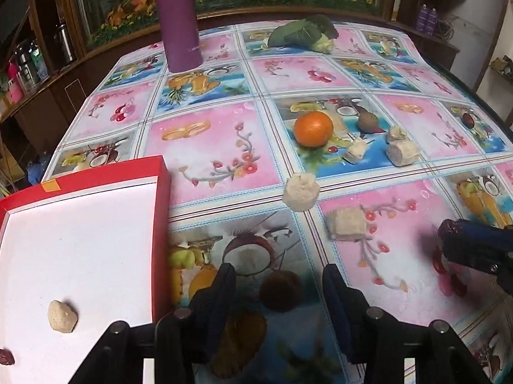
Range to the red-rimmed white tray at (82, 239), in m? Depth: 0.138 metres.
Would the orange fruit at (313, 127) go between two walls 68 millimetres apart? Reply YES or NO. YES
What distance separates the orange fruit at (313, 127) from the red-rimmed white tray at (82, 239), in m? I get 0.218 metres.
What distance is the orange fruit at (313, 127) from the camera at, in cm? It's 18.4 centimetres away.
